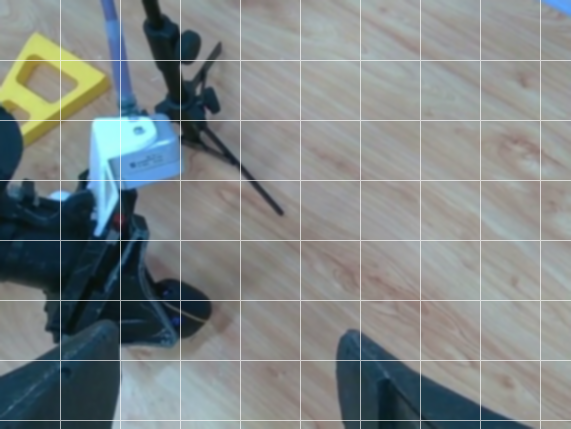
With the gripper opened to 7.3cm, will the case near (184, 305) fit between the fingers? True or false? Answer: true
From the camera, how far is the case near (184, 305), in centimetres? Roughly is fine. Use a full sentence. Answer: The case near (184, 305) is at a depth of 41cm.
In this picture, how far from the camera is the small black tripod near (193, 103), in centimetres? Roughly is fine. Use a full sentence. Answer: The small black tripod near (193, 103) is at a depth of 43cm.
